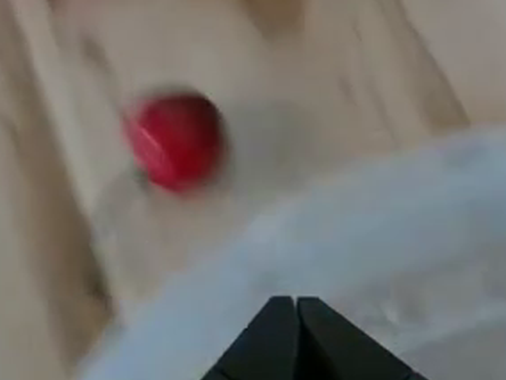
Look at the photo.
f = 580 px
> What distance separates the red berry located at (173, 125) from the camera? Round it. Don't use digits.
Thirteen centimetres
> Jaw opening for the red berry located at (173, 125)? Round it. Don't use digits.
Two centimetres
